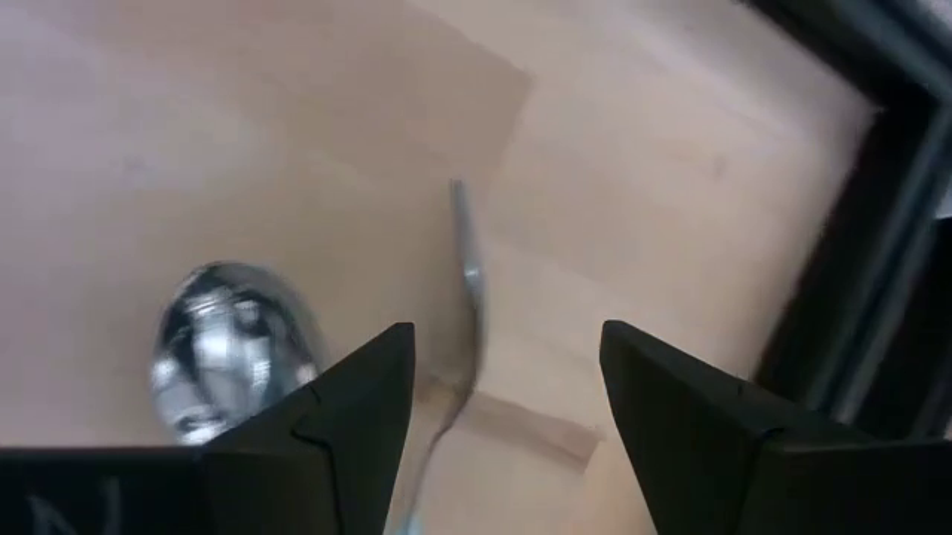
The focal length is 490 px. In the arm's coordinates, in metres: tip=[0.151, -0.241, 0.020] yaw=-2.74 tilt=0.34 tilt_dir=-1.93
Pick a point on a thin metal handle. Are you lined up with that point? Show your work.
Thin metal handle: pixel (473, 278)
Where the gripper would land: (485, 320)
Offset right in the image ≈ -0.004 m
Offset up in the image ≈ 0.011 m
Image right, in the arm's axes = (cos(yaw), sin(yaw)) = (cos(-2.74), sin(-2.74)) = (-0.920, -0.391)
Image up, in the arm's axes = (-sin(yaw), cos(yaw)) = (0.391, -0.920)
Move = offset right · image right + offset up · image up = -0.004 · (-0.920, -0.391) + 0.011 · (0.391, -0.920) = (0.008, -0.009) m
New position = tip + move = (0.151, -0.241) + (0.008, -0.009) = (0.159, -0.250) m
Distance to move = √(0.008² + (-0.009)²) = 0.012 m
Lined up (within 0.02 m)? 0.012 < 0.02, so yes
